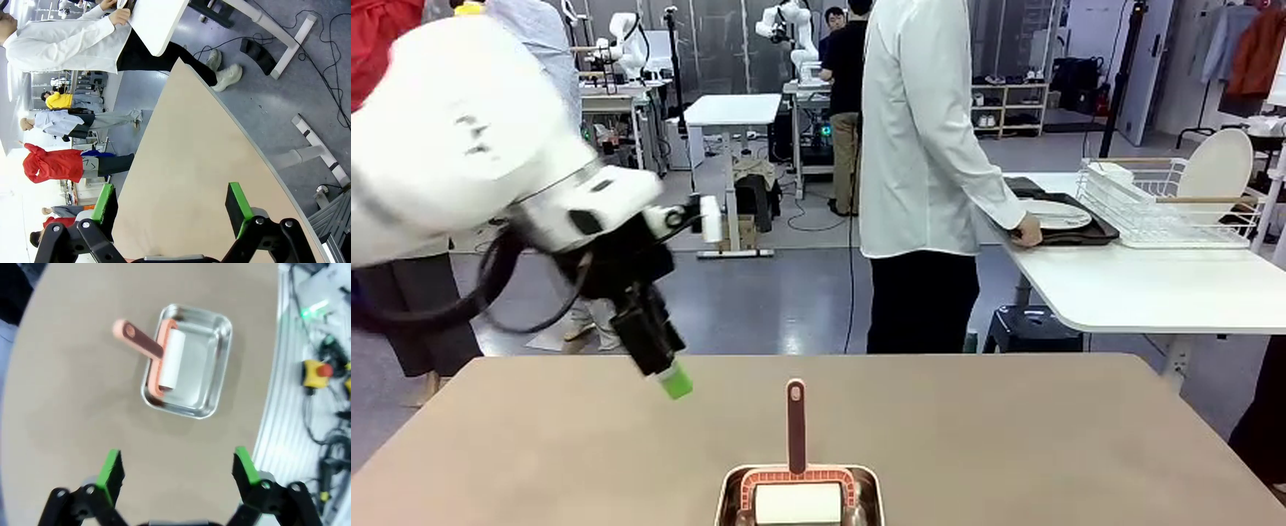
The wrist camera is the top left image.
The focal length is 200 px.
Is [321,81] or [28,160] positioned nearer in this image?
[321,81]

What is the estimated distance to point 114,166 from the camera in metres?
2.57

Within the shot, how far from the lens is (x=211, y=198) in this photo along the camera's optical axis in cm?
40.5

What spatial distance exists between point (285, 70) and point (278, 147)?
47.2 cm

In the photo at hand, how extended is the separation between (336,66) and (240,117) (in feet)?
2.44

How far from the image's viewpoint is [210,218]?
0.41 metres

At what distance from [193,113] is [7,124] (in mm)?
5744

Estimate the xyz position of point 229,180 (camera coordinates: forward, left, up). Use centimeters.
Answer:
(36.7, -10.1, -8.5)

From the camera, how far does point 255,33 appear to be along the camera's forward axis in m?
1.18

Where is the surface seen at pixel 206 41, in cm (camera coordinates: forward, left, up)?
(157.5, -26.1, 81.2)

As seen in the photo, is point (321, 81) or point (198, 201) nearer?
point (198, 201)

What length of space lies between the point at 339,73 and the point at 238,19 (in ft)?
2.76

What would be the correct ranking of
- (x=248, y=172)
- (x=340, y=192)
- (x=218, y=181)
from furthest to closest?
(x=340, y=192), (x=218, y=181), (x=248, y=172)

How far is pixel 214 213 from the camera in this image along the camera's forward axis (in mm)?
400

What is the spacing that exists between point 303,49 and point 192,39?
1.07 metres

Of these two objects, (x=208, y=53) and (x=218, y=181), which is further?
(x=208, y=53)

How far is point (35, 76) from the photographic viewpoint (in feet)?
15.75

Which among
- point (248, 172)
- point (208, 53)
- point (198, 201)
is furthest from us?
point (208, 53)

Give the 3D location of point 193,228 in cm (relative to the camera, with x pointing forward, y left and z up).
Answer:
(45.6, -4.4, -23.0)

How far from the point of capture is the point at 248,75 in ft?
4.15

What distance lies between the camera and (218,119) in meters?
0.39

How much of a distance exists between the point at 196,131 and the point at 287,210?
258mm

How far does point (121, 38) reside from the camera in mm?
917
